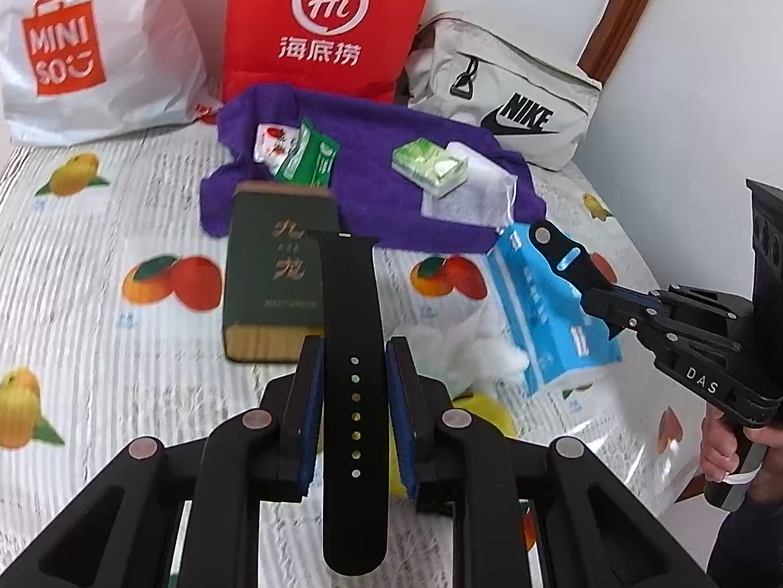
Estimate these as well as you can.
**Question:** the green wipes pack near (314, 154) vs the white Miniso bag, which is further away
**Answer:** green wipes pack

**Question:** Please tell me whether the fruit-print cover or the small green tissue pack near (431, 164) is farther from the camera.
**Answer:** small green tissue pack

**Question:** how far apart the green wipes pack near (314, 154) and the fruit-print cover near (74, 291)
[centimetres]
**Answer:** 26.6

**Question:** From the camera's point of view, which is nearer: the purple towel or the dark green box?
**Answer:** dark green box

